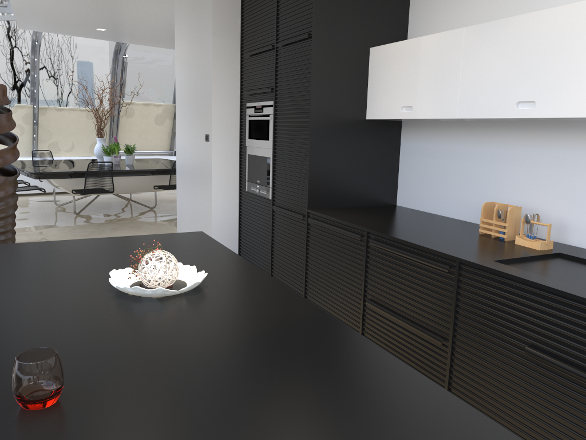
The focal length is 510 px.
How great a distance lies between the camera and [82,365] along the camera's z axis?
4.00ft

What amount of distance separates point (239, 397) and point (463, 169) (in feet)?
9.02

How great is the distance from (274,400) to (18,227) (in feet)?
22.7

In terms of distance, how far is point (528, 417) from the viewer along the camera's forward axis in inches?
83.1

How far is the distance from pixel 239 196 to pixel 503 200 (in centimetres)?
258

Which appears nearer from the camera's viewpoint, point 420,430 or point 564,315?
point 420,430

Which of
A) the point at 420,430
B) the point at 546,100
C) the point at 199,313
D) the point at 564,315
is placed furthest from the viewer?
the point at 546,100

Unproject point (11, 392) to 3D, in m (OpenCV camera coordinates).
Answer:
(-0.60, 0.37, 1.09)

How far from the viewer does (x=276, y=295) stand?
178 centimetres

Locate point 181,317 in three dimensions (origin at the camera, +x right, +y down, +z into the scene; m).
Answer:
(-0.34, 0.30, 1.54)

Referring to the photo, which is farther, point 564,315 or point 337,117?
point 337,117

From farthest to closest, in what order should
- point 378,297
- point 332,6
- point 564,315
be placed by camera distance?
point 332,6, point 378,297, point 564,315

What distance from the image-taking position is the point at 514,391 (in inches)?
85.0

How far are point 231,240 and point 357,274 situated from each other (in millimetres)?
2113

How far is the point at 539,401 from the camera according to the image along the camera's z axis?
81.0 inches

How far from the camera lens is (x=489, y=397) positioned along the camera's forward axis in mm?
2282

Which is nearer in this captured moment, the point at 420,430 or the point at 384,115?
the point at 420,430

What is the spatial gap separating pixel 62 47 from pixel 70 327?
986cm

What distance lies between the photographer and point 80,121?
10.5 m

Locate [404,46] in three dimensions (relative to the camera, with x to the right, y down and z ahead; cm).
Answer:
(74, -115, 338)

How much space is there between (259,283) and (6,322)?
32.8 inches

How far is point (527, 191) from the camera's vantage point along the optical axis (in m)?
2.99

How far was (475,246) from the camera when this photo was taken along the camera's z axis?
104 inches
